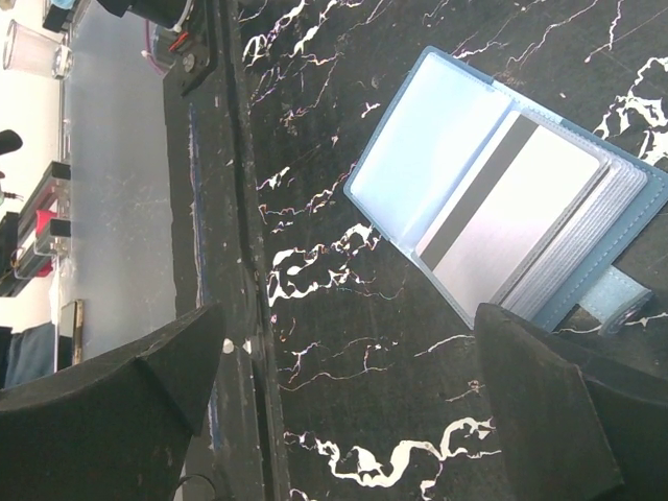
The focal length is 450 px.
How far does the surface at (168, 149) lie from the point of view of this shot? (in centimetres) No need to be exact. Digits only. 52
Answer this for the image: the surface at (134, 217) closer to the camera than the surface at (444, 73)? no
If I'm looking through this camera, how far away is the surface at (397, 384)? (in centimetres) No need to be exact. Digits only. 26
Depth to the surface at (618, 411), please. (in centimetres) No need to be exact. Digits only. 7
